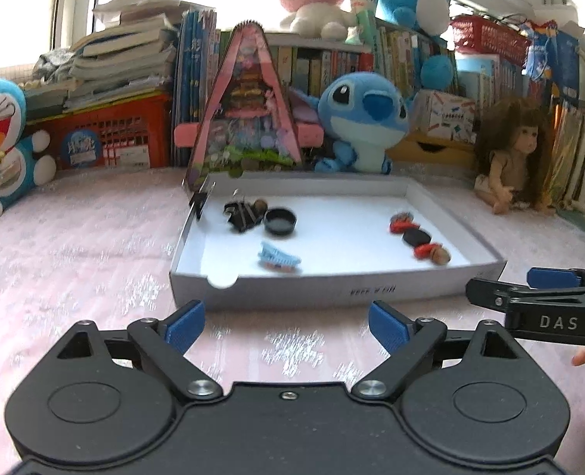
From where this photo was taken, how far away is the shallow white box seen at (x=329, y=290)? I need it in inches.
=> 8
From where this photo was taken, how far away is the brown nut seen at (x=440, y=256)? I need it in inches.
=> 11
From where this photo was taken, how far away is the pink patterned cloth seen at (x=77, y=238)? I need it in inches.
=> 11
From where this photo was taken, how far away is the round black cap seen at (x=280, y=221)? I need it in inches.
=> 12
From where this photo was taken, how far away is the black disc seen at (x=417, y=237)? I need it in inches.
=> 12
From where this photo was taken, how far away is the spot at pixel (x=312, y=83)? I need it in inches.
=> 19
